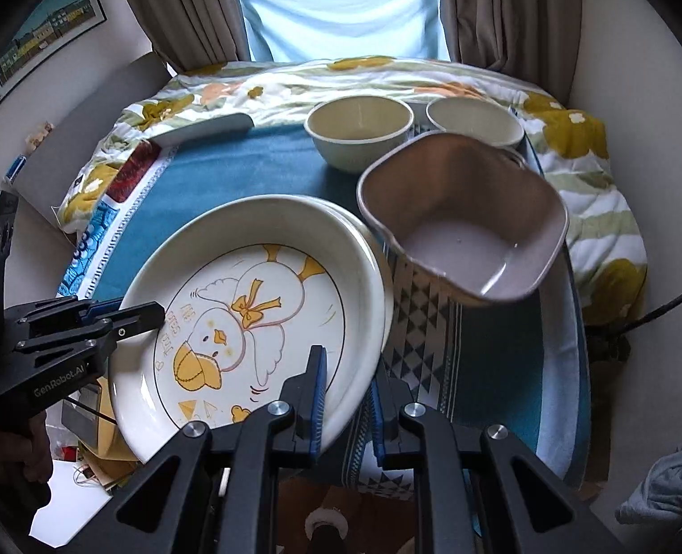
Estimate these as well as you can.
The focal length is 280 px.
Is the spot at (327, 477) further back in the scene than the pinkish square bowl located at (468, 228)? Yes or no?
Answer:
no
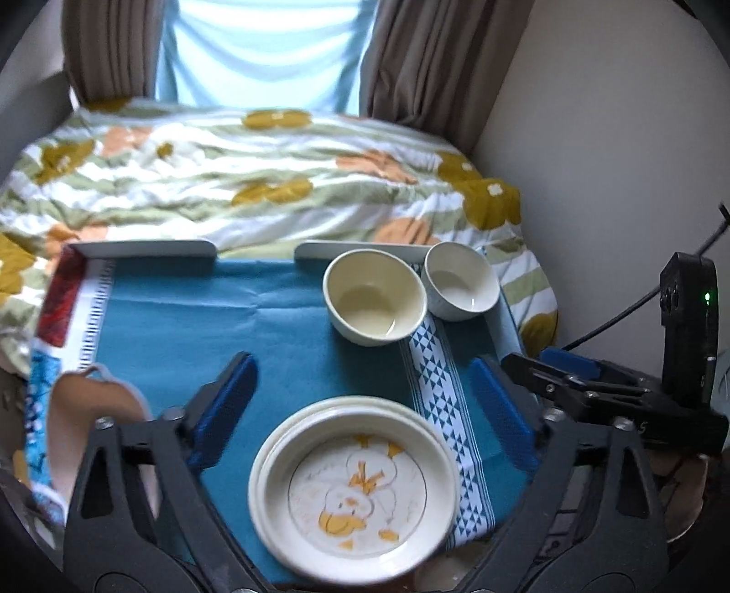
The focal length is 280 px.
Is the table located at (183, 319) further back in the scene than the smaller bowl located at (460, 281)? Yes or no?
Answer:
no
